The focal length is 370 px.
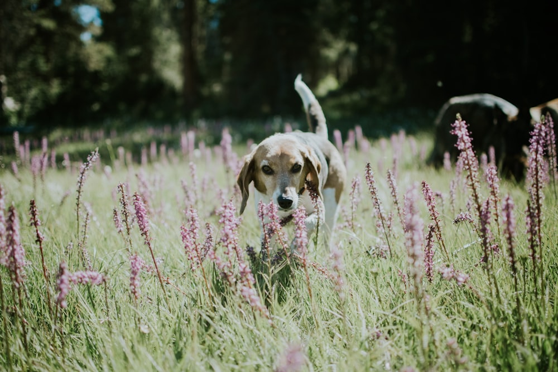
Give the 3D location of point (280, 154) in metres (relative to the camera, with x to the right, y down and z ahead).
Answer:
(0.02, -0.29, 3.44)

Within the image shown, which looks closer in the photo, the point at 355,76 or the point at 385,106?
the point at 385,106

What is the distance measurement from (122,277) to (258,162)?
1.57 meters

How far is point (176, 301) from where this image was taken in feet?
7.94

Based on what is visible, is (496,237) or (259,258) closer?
(496,237)

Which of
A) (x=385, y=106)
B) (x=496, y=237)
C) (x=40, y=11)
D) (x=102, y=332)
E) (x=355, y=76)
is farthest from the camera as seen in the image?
(x=355, y=76)

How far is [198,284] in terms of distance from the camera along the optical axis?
2453 mm

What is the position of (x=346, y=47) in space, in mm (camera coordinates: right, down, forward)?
(6531, -13495, 35469)

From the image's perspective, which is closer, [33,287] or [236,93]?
[33,287]

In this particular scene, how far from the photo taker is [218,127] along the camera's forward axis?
16.2 metres

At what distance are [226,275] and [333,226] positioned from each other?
1.91m

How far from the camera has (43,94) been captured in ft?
86.6

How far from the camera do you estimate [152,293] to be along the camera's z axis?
8.54ft

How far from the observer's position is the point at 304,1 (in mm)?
22719

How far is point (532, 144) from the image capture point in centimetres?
216

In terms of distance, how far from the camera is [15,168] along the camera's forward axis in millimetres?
4957

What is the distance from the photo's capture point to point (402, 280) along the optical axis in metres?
2.41

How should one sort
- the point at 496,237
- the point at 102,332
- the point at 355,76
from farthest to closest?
1. the point at 355,76
2. the point at 496,237
3. the point at 102,332

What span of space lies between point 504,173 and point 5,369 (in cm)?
630

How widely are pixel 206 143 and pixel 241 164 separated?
9202 millimetres

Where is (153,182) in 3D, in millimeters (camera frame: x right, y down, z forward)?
(-1699, -45, 4953)

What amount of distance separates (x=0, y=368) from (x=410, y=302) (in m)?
2.32

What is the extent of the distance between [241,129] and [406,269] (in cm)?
1383
